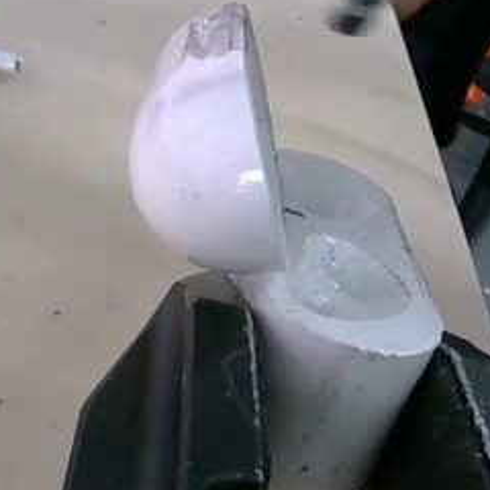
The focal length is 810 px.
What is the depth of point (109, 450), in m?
0.066
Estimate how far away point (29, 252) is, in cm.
21.9
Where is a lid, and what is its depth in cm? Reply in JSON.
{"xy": [203, 156], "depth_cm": 7.2}
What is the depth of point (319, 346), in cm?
7.1
